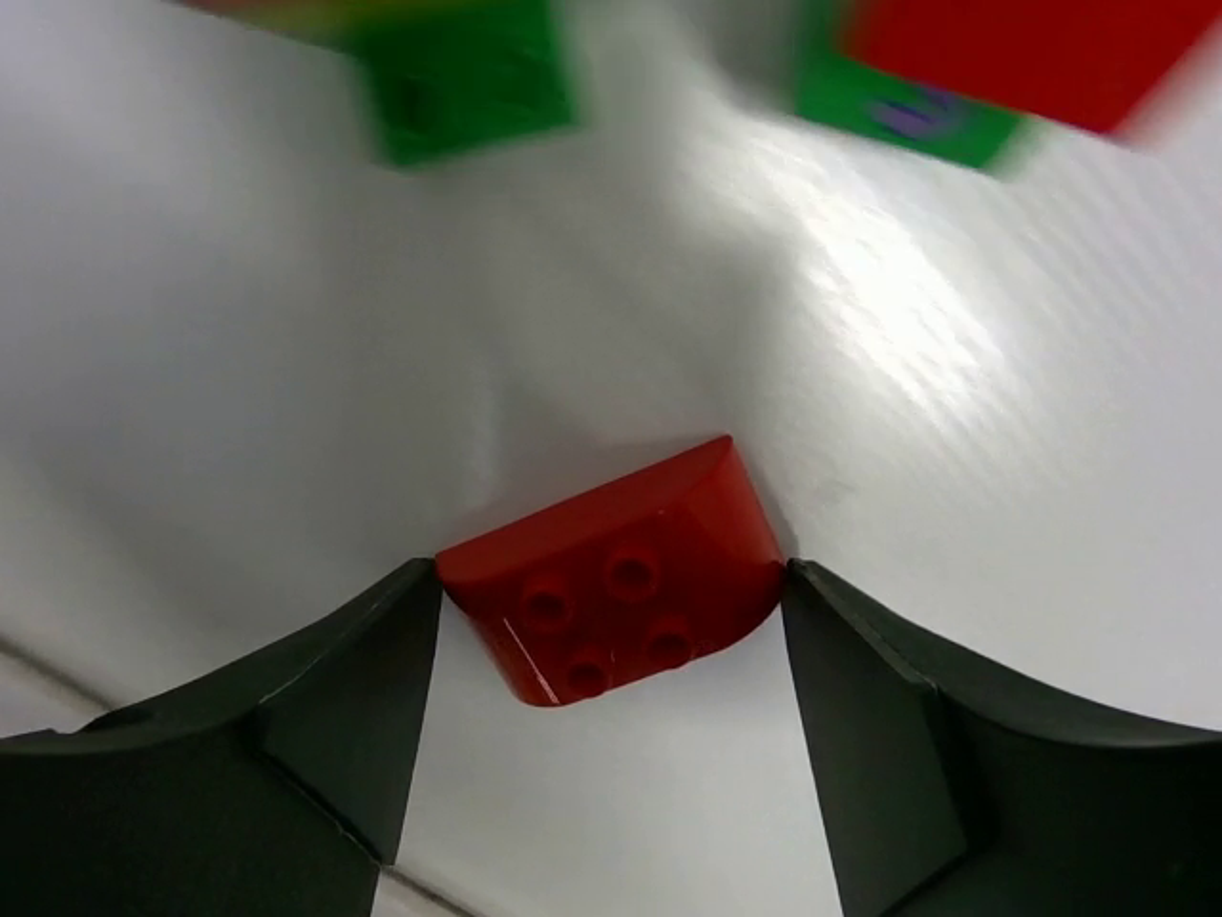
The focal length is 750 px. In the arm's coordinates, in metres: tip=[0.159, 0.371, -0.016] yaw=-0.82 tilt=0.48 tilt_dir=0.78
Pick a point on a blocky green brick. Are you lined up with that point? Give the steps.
Blocky green brick: pixel (464, 77)
Spot straight below the gripper: (610, 576)
Offset right in the image ≈ -0.019 m
Offset up in the image ≈ 0.088 m
Image right, in the arm's axes = (cos(yaw), sin(yaw)) = (cos(-0.82), sin(-0.82)) = (0.682, -0.731)
Image up, in the arm's axes = (-sin(yaw), cos(yaw)) = (0.731, 0.682)
Move = offset right · image right + offset up · image up = -0.019 · (0.682, -0.731) + 0.088 · (0.731, 0.682) = (0.051, 0.074) m
Goal = tip + move = (0.159, 0.371) + (0.051, 0.074) = (0.210, 0.445) m
Length of the move = √(0.051² + 0.074²) = 0.090 m
Lined up (within 0.02 m)? 0.090 ≥ 0.02, so no
